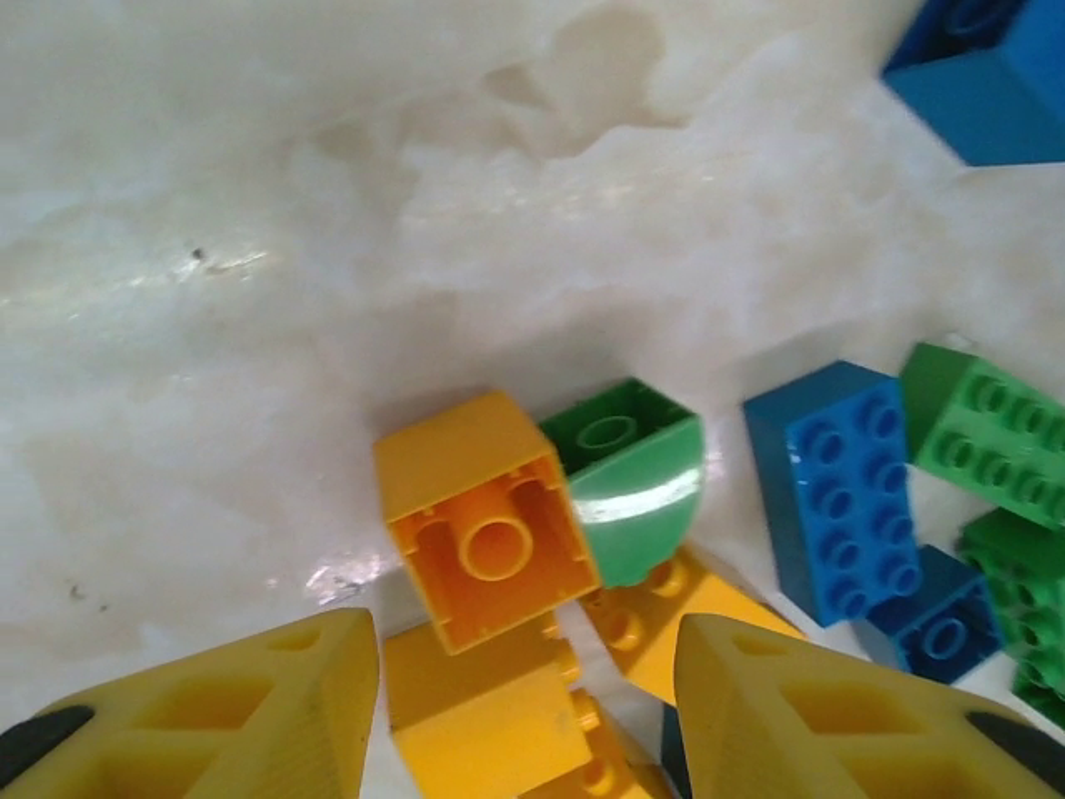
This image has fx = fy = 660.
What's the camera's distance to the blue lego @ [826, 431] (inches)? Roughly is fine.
6in
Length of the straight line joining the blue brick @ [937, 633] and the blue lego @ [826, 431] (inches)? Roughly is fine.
4in
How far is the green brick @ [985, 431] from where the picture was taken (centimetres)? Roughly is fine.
17cm
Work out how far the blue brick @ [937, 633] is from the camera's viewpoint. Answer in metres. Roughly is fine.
0.19m
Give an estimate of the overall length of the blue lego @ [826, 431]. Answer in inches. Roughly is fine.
3in
